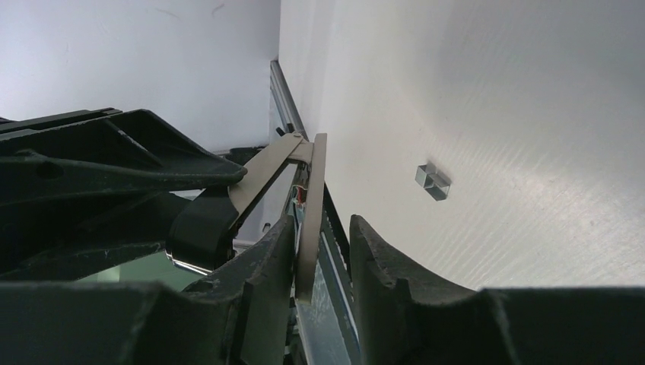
Q1. How much distance separates the camera from the surface at (110, 73) (millimetres)?
A1. About 690 mm.

Q2. Do you think the surface at (374, 344) or the surface at (428, 47) is closer to the camera?
A2. The surface at (374, 344) is closer.

Q3. Which has the lower depth value, the surface at (78, 56) or the surface at (25, 146)?
A3. Closer: the surface at (25, 146)

Q4. Would you say the surface at (106, 39) lies more than 300 mm from where the camera is? Answer yes or no.
A4. Yes.

Q5. What's the depth of the surface at (309, 119) in this frame (millimetres)?
A5. The depth is 547 mm.

